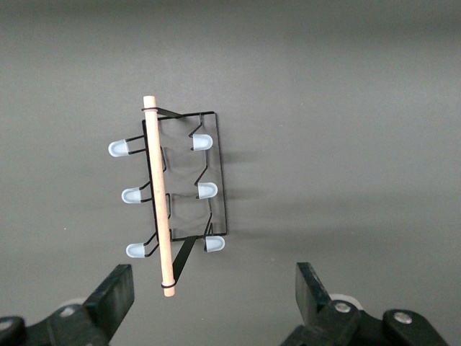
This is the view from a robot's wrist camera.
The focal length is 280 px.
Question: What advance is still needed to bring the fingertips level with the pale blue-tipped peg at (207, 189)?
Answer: 0.202m

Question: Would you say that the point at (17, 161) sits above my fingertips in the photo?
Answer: Yes

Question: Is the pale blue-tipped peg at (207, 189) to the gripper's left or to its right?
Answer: Left

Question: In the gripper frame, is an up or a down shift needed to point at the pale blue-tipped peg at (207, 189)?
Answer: Up

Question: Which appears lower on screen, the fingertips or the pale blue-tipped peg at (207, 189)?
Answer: The fingertips

